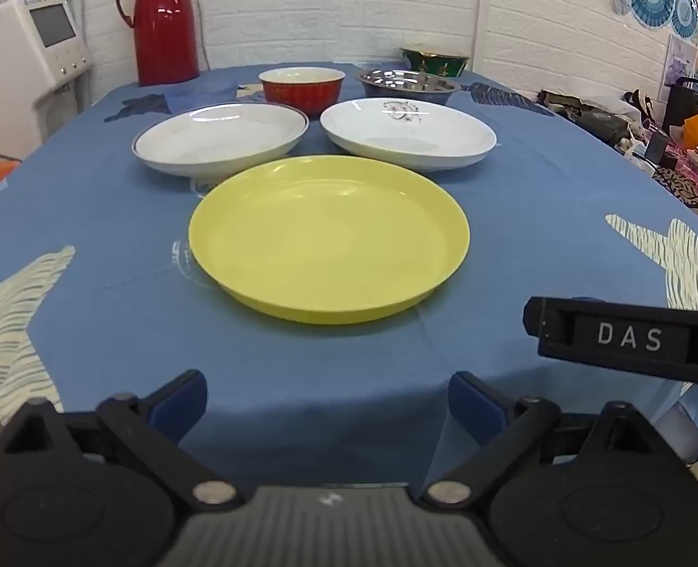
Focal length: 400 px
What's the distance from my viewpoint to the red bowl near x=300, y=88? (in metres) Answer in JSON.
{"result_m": 0.415}
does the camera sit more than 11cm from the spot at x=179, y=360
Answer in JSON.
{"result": true}
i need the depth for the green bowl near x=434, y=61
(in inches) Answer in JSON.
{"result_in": 29.0}
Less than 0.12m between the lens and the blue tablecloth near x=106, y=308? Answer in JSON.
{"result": false}
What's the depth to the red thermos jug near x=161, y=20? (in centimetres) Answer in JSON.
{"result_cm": 60.4}
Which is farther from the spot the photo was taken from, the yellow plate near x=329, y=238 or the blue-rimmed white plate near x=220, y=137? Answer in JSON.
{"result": "blue-rimmed white plate"}
